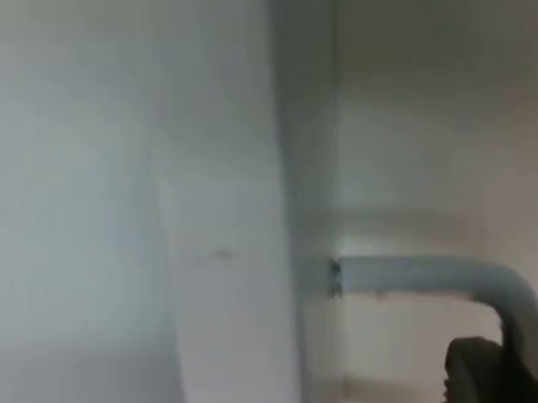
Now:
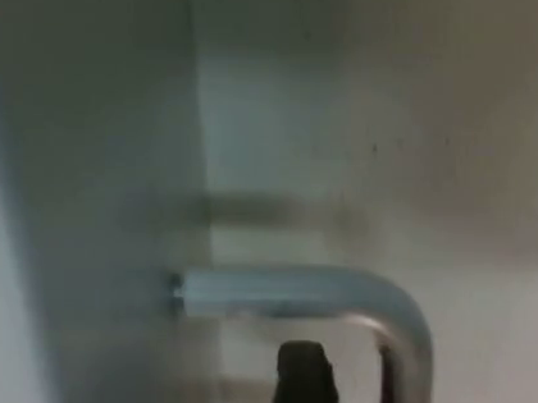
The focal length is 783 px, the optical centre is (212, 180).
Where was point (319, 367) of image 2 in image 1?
on the gripper
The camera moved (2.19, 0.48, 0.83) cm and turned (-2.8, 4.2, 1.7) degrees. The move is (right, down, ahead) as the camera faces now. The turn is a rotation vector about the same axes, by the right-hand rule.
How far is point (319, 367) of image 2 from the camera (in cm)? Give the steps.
Same point in image 1: it moves with the camera, so can't triangulate
Depth by eye ≈ 10.8 cm
